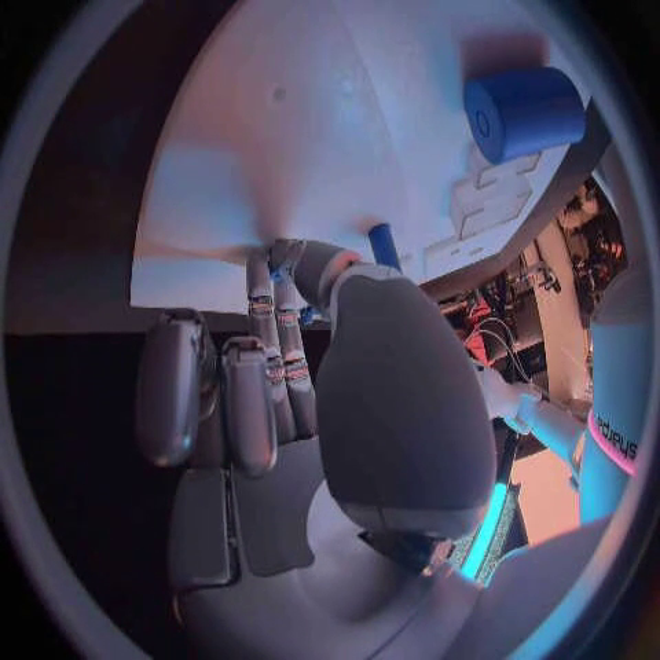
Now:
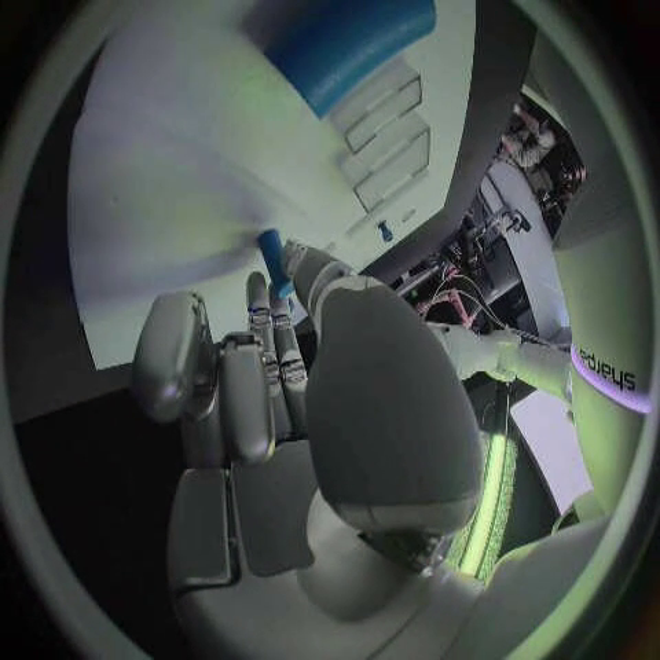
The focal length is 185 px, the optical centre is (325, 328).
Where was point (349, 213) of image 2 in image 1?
[436, 234]
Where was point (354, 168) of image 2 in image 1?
[466, 198]
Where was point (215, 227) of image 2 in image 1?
[342, 196]
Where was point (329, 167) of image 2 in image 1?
[448, 188]
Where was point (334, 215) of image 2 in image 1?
[427, 230]
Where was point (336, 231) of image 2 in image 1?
[417, 245]
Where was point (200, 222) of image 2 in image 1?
[333, 183]
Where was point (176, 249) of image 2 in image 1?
[294, 200]
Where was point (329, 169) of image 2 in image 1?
[447, 190]
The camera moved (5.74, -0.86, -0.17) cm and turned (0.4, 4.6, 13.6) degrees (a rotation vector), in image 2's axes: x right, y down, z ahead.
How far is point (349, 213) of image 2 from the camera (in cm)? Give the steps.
Same point in image 1: (436, 234)
Lens distortion: too large to triangulate
Estimated depth ≈ 17.5 cm
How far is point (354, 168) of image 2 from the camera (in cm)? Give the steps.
Same point in image 1: (466, 198)
Lens distortion: too large to triangulate
Estimated depth ≈ 11.0 cm
